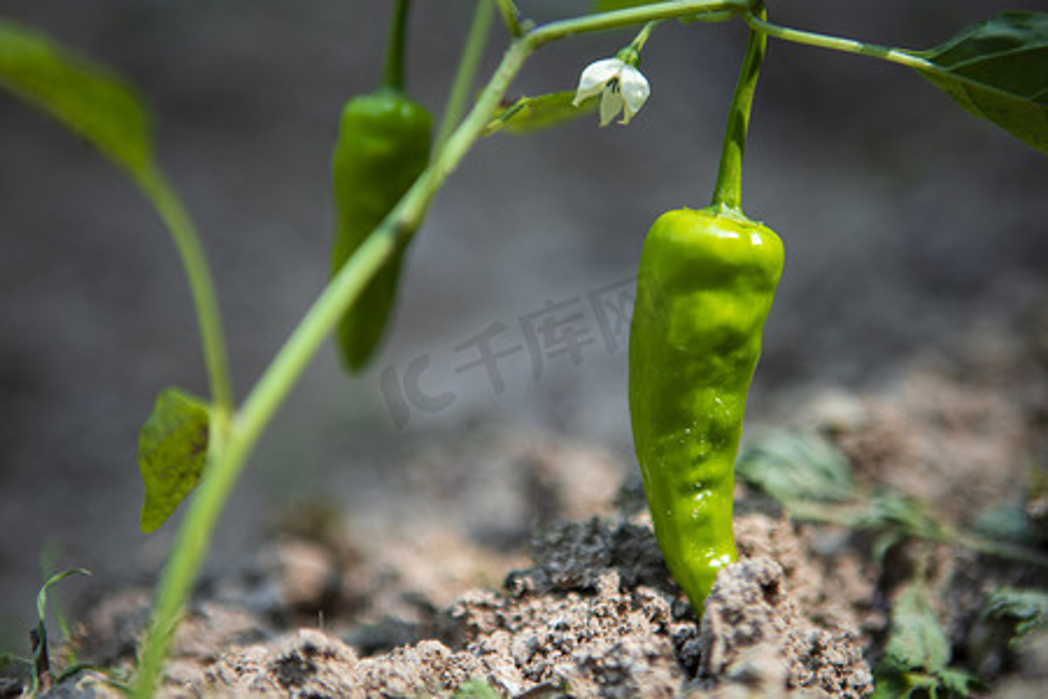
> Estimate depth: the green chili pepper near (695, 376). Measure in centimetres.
Somewhere near 32.2 cm.
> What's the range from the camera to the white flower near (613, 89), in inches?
12.5 in from the camera.
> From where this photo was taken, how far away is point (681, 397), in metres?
Somewhere near 0.324 m.
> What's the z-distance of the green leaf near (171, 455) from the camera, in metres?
It's about 0.288 m away.
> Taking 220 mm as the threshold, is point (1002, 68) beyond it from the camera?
Yes.
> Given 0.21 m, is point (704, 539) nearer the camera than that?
No.
